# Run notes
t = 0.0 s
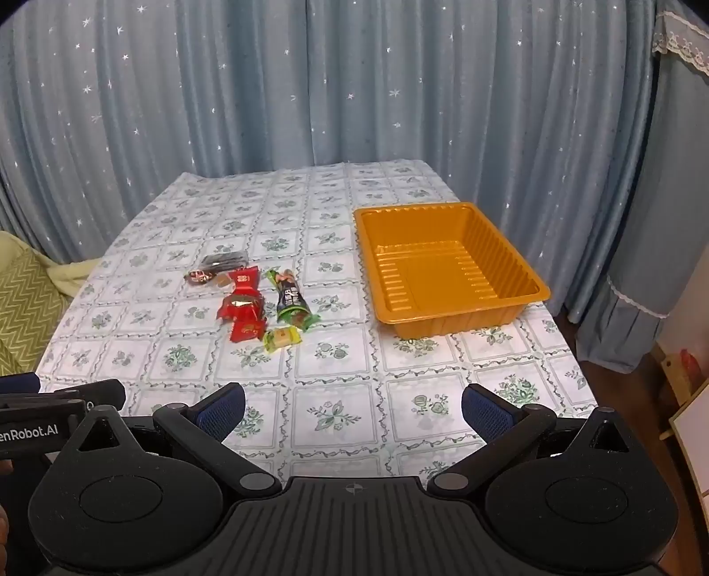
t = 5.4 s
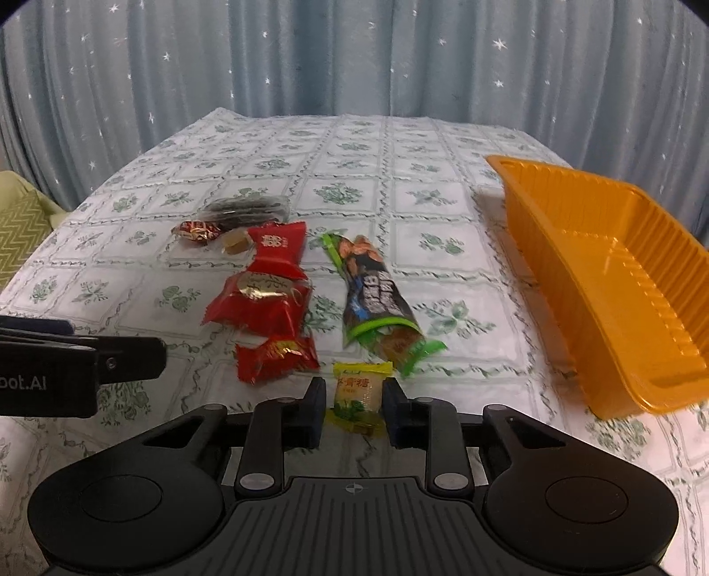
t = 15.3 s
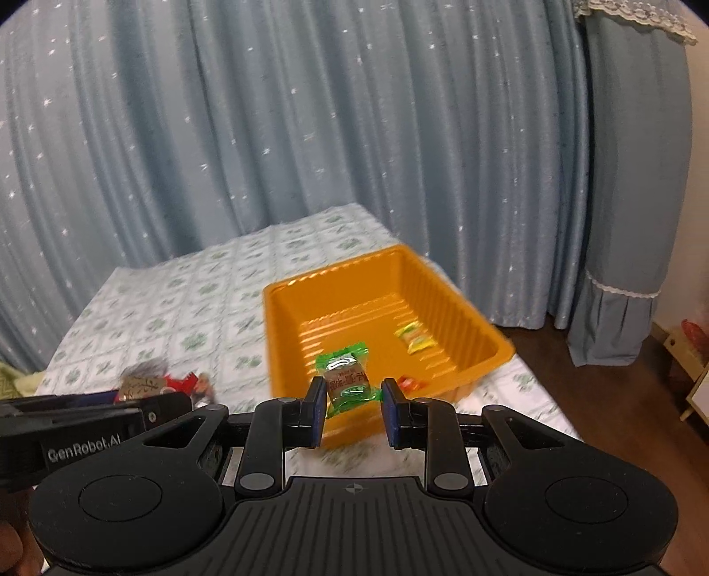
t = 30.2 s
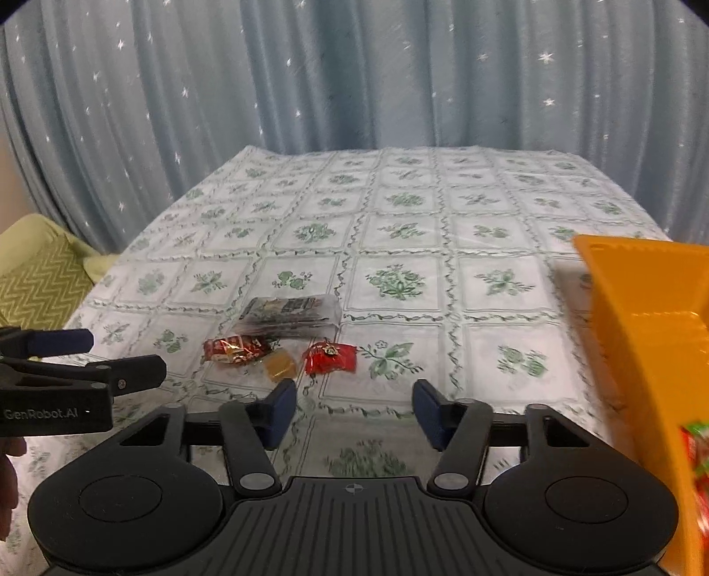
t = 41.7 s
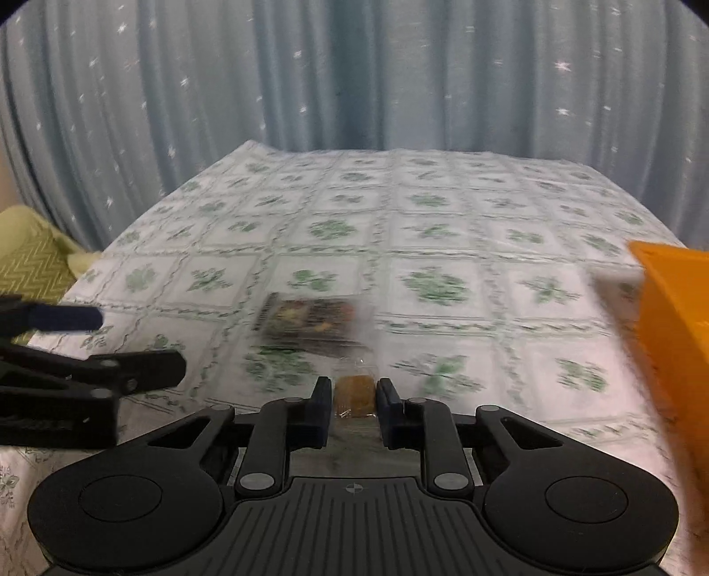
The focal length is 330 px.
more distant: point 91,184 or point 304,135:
point 91,184
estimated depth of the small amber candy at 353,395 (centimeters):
13.1
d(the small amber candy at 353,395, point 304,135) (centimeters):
67.5
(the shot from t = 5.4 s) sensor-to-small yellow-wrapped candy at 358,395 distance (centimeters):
13.9
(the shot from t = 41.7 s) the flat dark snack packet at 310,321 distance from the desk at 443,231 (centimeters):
18.3
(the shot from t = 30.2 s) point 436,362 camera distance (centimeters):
23.0
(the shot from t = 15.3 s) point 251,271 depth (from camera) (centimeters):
65.8
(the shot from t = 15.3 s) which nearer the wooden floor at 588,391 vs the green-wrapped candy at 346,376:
green-wrapped candy
